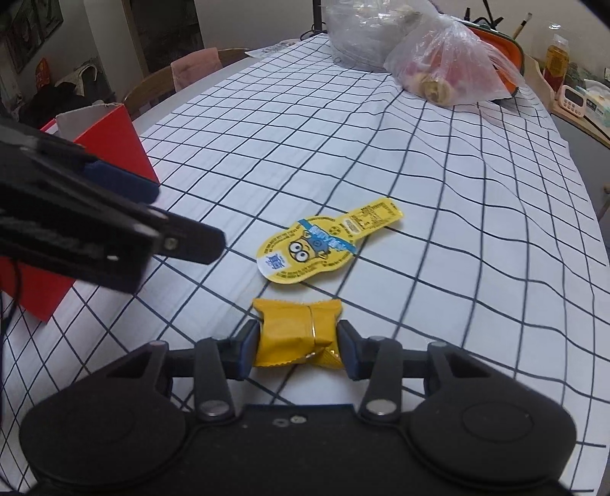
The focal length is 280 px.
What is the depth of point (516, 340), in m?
0.150
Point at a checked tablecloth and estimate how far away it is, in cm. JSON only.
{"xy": [343, 152], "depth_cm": 29.0}
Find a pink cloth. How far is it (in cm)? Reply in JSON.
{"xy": [195, 65], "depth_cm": 65.4}
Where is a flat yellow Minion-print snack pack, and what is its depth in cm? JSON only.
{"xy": [324, 244], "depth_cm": 20.5}
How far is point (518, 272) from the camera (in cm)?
18.0
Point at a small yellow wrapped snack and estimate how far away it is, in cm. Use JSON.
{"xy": [297, 331], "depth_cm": 13.5}
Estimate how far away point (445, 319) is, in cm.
16.9
